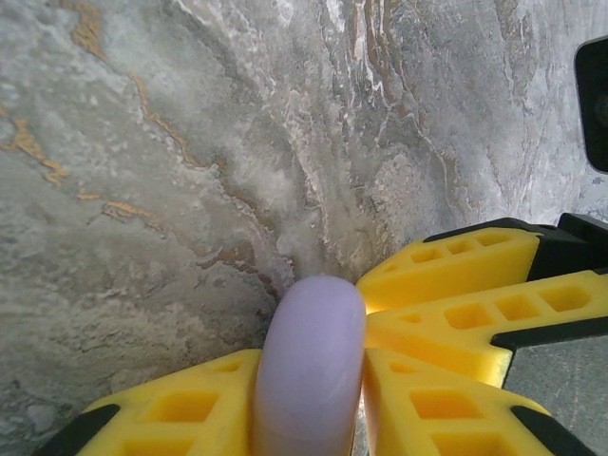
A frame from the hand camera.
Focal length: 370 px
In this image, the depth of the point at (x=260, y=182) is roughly 3.5 inches.
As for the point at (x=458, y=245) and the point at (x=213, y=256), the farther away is the point at (x=458, y=245).
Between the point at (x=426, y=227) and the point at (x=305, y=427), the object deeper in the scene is the point at (x=426, y=227).
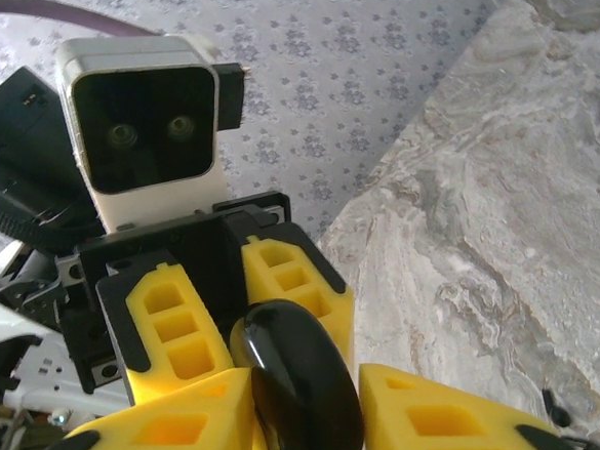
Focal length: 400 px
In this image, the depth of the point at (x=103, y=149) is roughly 4.7 inches.
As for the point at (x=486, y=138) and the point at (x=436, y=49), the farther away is the point at (x=436, y=49).
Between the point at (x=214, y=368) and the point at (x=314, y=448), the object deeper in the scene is the point at (x=214, y=368).
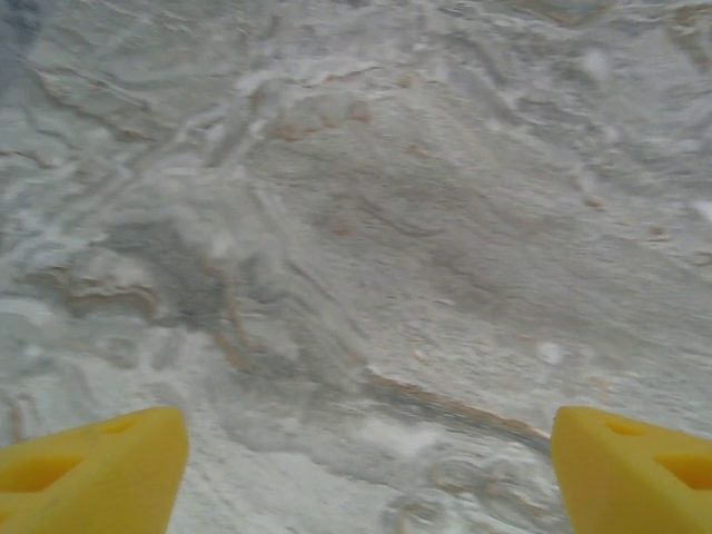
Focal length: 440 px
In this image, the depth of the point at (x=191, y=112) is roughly 10.6 inches.
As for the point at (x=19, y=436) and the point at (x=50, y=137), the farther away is the point at (x=50, y=137).
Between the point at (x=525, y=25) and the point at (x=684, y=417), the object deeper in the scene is the point at (x=525, y=25).
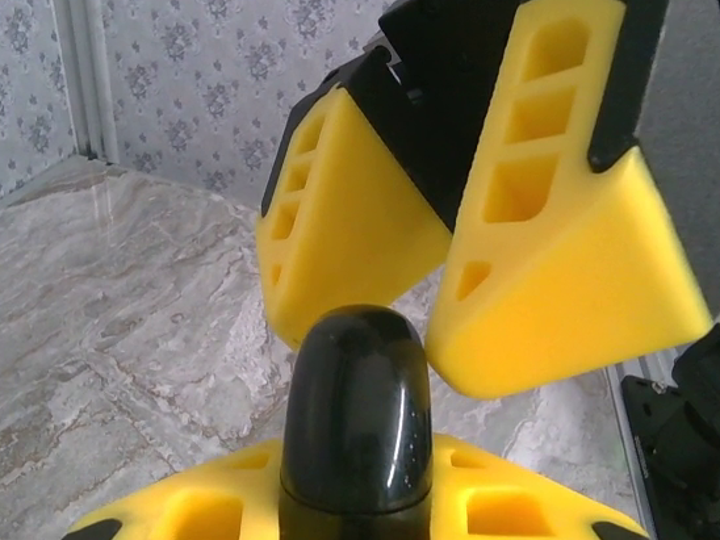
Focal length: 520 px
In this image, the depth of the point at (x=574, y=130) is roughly 2.8 inches.
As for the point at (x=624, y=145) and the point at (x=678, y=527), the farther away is the point at (x=678, y=527).
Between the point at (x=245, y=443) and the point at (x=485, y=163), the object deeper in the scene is the point at (x=245, y=443).
